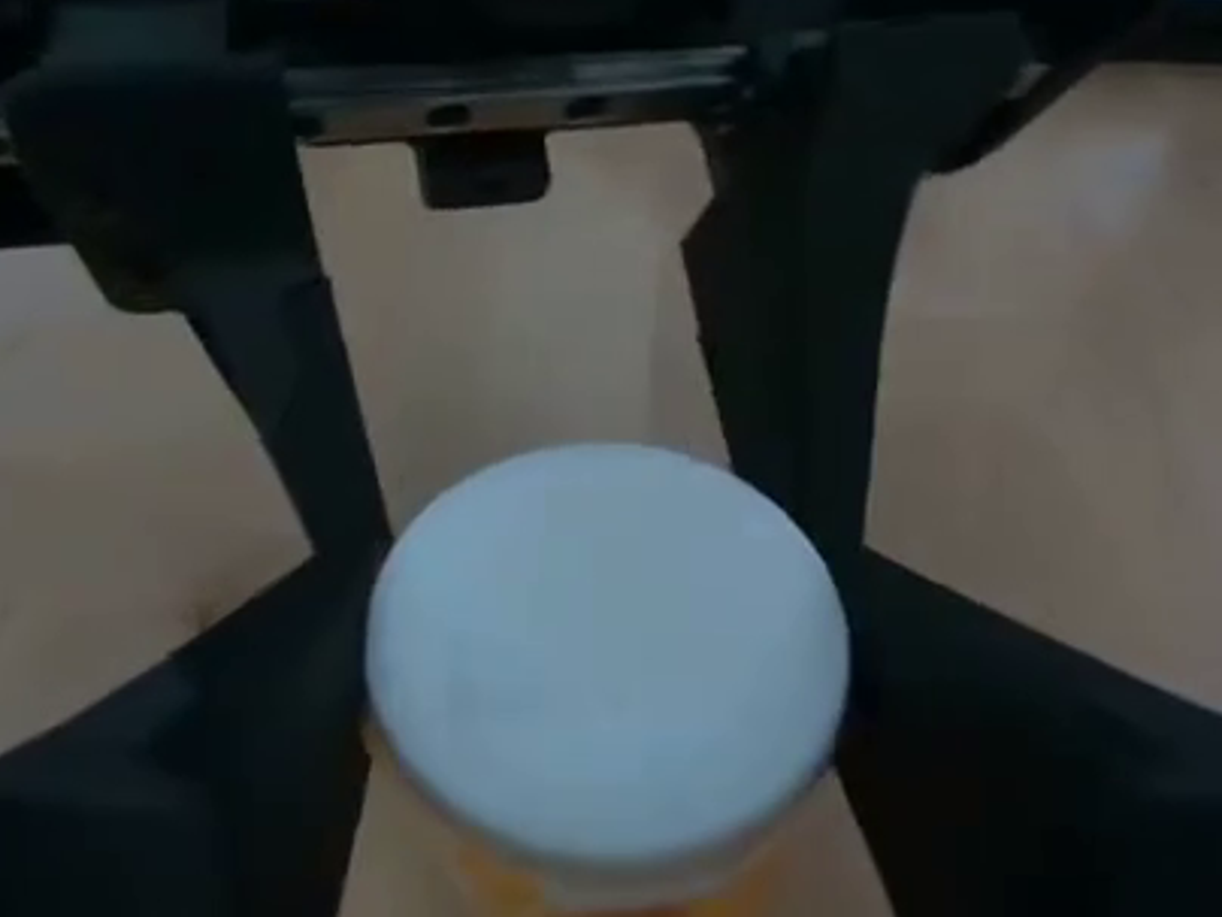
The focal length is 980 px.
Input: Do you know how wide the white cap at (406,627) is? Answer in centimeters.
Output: 4.3 cm.
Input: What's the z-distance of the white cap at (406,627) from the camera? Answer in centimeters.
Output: 9.1 cm.
